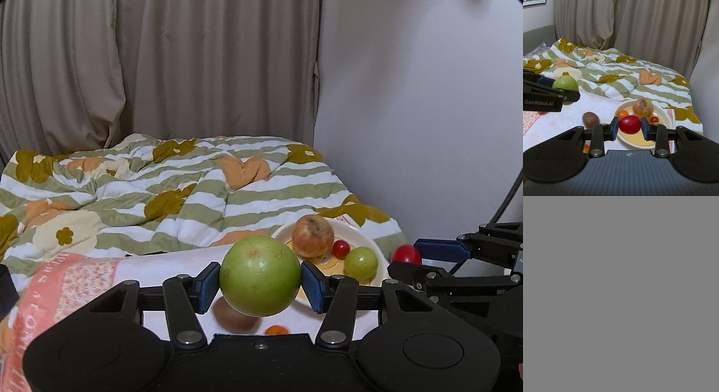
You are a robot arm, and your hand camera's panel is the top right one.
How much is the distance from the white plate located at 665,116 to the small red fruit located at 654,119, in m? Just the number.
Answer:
0.051
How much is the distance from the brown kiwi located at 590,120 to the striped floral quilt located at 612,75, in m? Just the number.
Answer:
0.630
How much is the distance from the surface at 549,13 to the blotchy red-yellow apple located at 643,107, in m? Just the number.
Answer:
1.948
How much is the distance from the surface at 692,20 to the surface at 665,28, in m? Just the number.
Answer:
0.360
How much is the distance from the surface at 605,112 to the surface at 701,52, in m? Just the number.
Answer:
1.240
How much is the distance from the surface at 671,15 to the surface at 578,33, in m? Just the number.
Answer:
1.246
